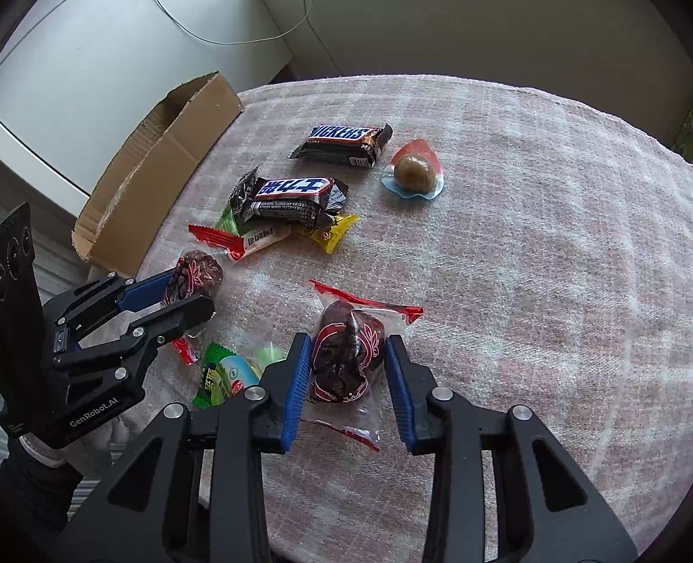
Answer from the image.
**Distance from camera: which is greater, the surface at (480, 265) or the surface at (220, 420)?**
the surface at (480, 265)

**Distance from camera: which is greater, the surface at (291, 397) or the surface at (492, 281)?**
the surface at (492, 281)

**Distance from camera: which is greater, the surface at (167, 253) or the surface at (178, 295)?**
the surface at (167, 253)

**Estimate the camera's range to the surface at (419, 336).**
about 134 millimetres

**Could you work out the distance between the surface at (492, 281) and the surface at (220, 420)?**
about 138 millimetres

